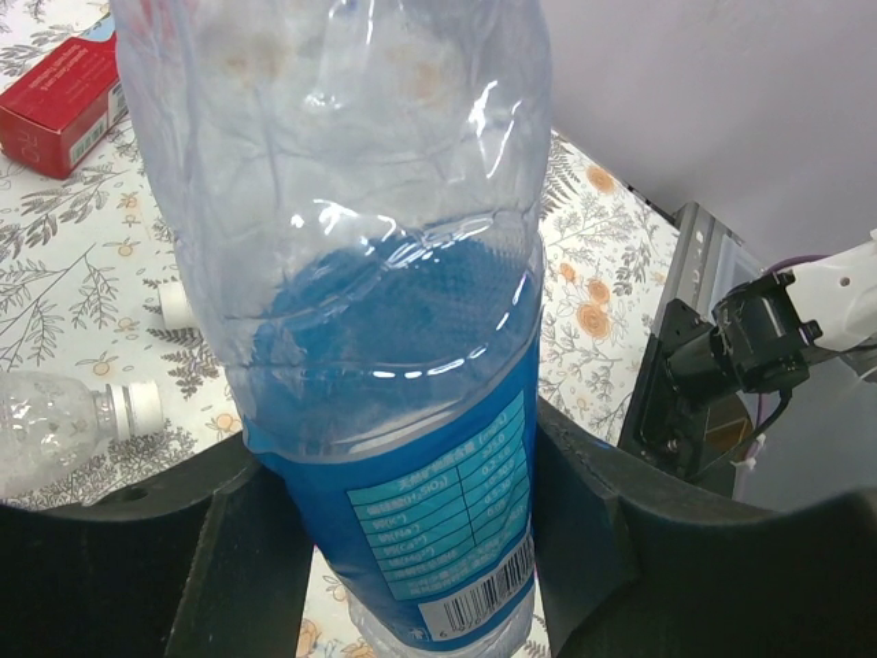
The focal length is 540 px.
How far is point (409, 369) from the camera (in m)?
0.08
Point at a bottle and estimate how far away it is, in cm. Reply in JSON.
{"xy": [346, 151], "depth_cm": 8.0}
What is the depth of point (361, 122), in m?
0.08
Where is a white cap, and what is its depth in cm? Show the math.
Position in the image: (178, 314)
Endpoints: (170, 282), (182, 328)
Apparent size = √((182 − 170)² + (328 − 282)²) = 48 px
Physical size ≈ 3.0 cm
Distance from the camera = focal length × physical size ÷ apparent size = 540 × 3.0 ÷ 48 = 33.8 cm
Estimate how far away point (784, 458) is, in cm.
55.8
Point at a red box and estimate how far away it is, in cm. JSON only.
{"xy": [62, 106], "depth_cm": 34.2}
